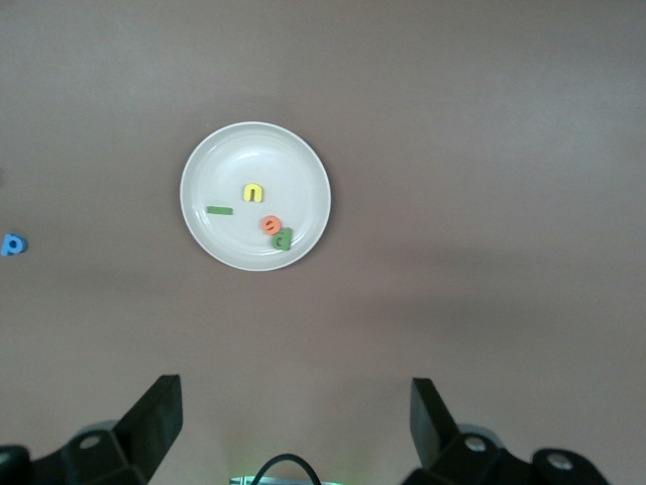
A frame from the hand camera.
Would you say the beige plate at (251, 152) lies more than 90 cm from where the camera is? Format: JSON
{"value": false}
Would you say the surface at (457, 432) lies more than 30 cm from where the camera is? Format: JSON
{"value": false}
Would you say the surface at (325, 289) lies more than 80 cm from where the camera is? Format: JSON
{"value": false}
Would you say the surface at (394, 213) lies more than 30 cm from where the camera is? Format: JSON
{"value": true}
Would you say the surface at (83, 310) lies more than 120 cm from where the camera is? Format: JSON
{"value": false}
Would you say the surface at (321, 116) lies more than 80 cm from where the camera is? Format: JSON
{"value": false}
